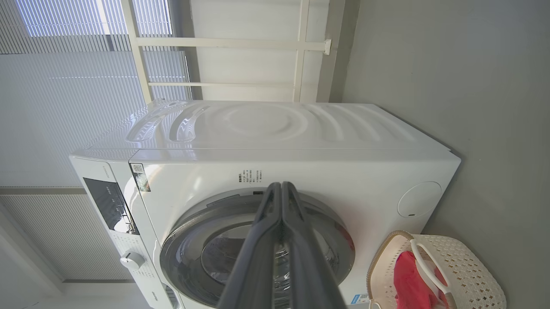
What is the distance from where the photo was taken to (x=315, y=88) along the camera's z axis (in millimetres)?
1178

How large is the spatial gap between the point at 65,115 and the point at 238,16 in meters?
1.177

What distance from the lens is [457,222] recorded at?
44.1 centimetres

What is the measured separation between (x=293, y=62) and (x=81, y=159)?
0.972 meters

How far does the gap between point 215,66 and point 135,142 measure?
2.581ft

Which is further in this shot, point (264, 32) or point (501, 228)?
point (264, 32)

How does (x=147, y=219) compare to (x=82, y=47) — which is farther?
(x=82, y=47)

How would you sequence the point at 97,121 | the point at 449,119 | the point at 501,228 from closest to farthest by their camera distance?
the point at 501,228 < the point at 449,119 < the point at 97,121

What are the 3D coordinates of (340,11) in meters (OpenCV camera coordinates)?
(0.283, -0.597, 0.875)

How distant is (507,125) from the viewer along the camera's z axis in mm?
352

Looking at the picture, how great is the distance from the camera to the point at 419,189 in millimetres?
425

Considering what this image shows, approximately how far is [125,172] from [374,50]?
2.824ft

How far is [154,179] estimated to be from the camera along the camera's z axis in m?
0.382

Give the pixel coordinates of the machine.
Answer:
(300,141)

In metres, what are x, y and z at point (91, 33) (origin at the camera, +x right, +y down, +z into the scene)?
(-0.929, -0.608, 1.030)

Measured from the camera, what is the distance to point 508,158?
35.2 cm

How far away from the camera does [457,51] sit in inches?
17.55

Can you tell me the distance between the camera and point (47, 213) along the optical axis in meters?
1.522
